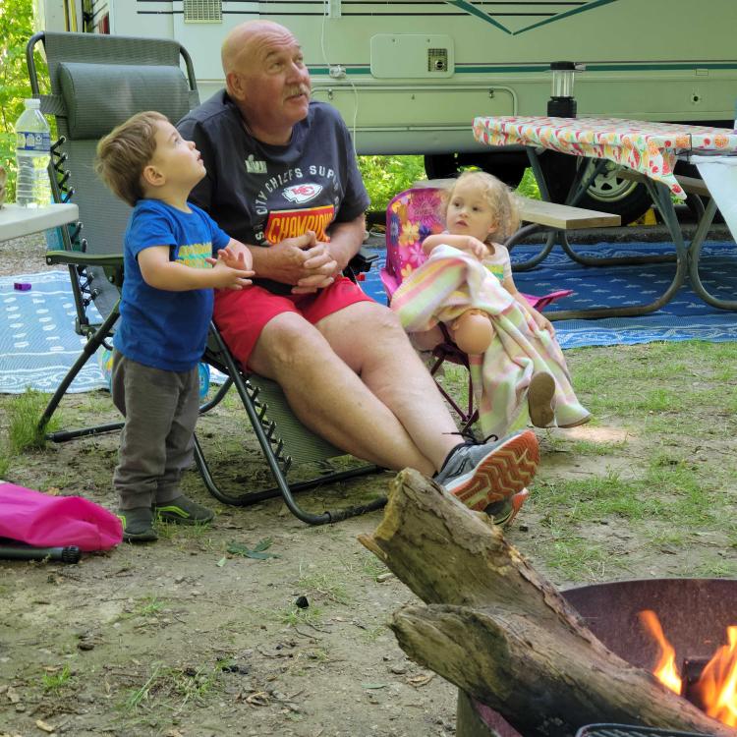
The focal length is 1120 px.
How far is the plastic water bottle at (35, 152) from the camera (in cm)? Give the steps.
Opposite edges: (32, 98), (33, 206)
Real span ≈ 29.9 cm
Apparent span = sqrt((33 - 32)^2 + (206 - 98)^2) = 108 px
Depth = focal length * real span / apparent span = 1120 * 29.9 / 108 = 310.1 cm
